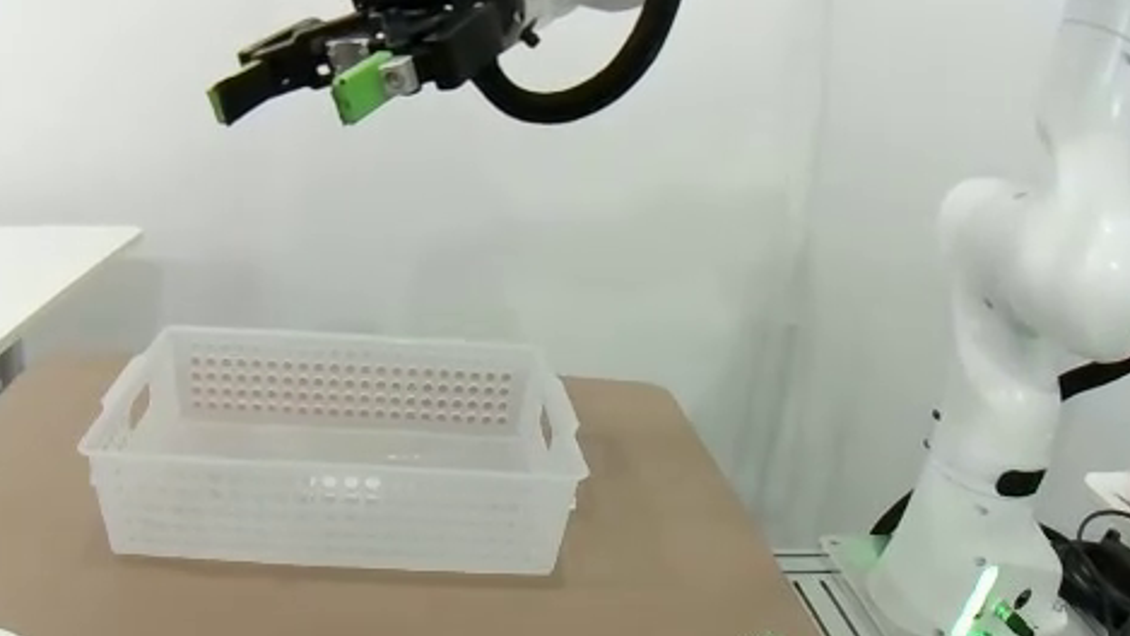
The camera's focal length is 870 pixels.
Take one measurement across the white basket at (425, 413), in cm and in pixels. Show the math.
True size ≈ 28.5 cm
Opposite edges: (85, 438), (583, 463)
Apparent size = sqrt((583 - 85)^2 + (463 - 438)^2) = 499 px
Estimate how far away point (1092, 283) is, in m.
0.49
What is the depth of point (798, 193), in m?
1.36
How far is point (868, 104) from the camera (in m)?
1.28
